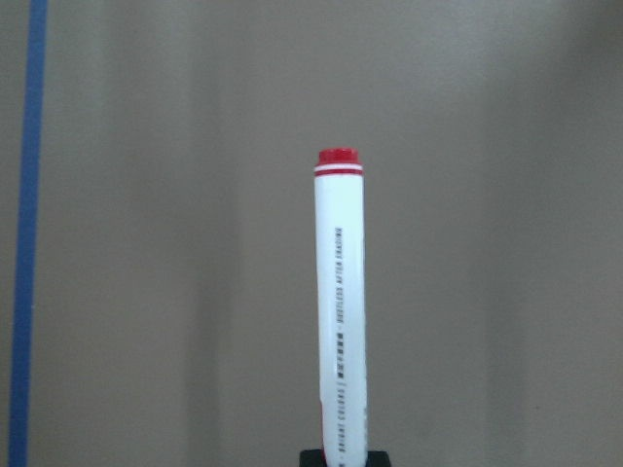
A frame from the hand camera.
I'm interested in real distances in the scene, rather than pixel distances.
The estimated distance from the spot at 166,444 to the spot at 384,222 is 18.2 centimeters.
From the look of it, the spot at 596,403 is 27.9 centimeters from the camera.
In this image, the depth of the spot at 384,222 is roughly 27.7 centimeters.
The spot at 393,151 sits 28.0 centimeters from the camera.
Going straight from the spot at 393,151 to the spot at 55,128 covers 20.3 centimeters.
